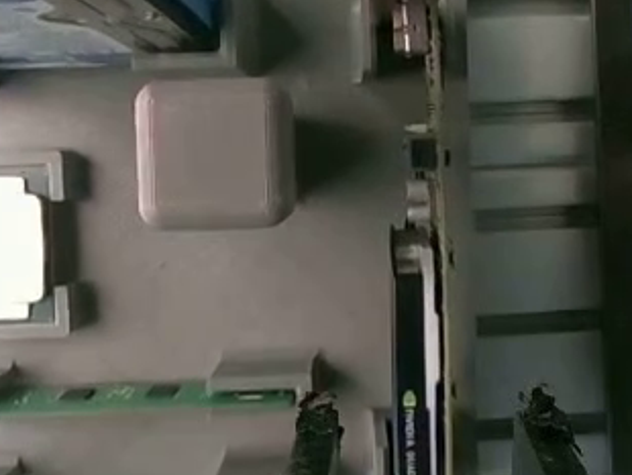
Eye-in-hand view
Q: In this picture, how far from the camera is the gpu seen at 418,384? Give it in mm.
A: roughly 223 millimetres
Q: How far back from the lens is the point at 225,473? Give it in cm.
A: roughly 29.3 centimetres
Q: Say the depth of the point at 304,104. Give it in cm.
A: roughly 29.2 centimetres
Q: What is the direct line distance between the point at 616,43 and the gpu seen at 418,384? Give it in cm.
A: roughly 14.2 centimetres
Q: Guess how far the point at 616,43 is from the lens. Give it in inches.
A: roughly 10.7 inches
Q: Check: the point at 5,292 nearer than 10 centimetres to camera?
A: nope
